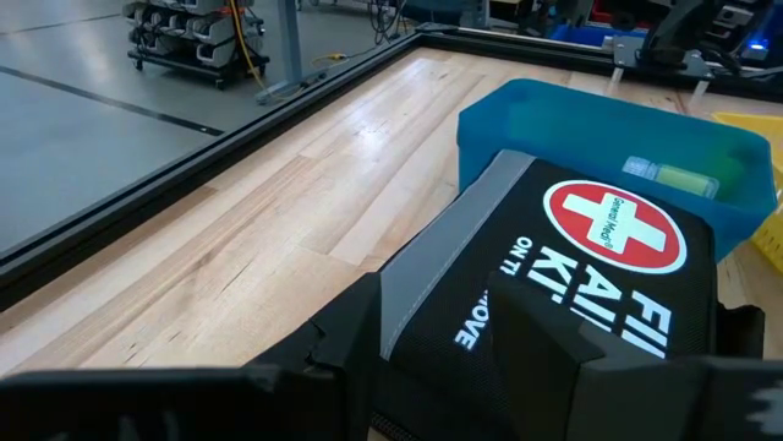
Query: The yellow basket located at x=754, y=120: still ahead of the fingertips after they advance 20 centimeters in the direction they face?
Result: yes
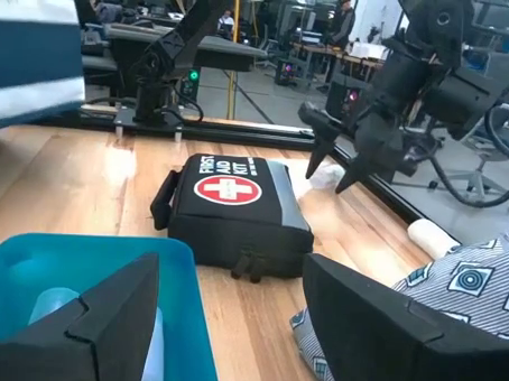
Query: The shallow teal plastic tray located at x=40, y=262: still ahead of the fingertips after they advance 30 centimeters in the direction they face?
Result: no
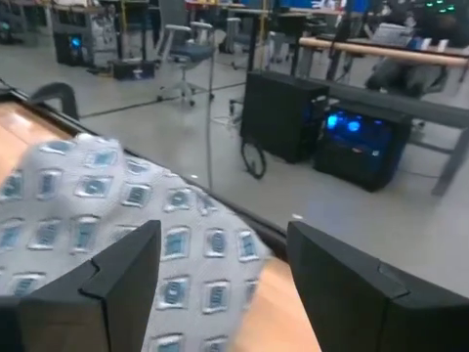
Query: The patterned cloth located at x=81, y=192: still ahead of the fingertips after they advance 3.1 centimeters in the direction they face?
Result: yes
